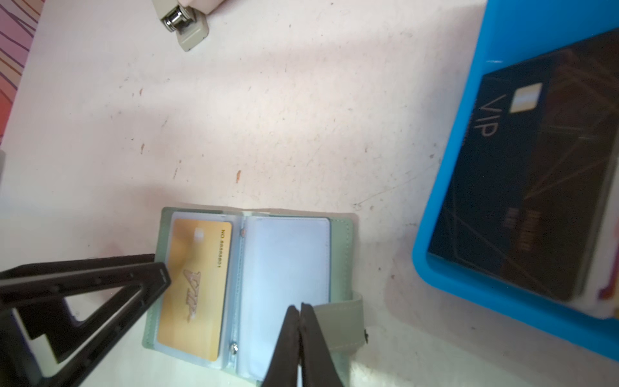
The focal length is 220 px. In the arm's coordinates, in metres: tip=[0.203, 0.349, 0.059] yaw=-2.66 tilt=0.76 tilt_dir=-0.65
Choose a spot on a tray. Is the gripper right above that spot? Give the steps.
Tray: at (438, 201)
Spot straight below the gripper: (318, 295)
Gap right in the image: about 0.061 m
Gap up in the image: about 0.045 m
Image right, in the arm's axes = (cos(yaw), sin(yaw)) = (cos(-2.66), sin(-2.66)) = (-0.886, -0.463)
Image up, in the arm's axes = (-sin(yaw), cos(yaw)) = (0.463, -0.886)
Move = gap right * image right + gap up * image up = 0.061 * (-0.886, -0.463) + 0.045 * (0.463, -0.886) = (-0.033, -0.068) m
New position = tip + move = (0.203, 0.349) + (-0.033, -0.068) = (0.170, 0.281) m
Length of the move = sqrt((-0.033)^2 + (-0.068)^2) = 0.076 m
Lined up (within 0.02 m)? 0.076 >= 0.02, so no
